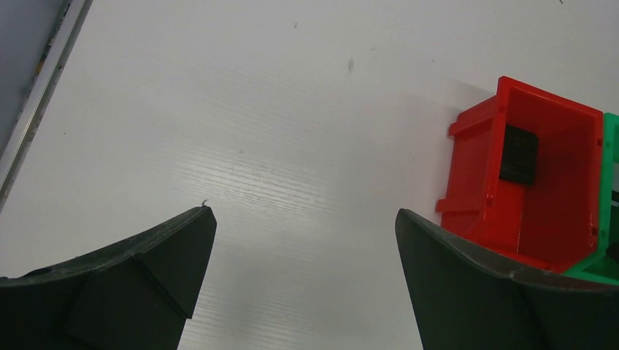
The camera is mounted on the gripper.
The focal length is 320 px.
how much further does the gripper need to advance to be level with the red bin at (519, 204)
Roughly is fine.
13cm
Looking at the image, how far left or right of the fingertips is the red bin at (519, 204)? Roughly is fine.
Right 24cm
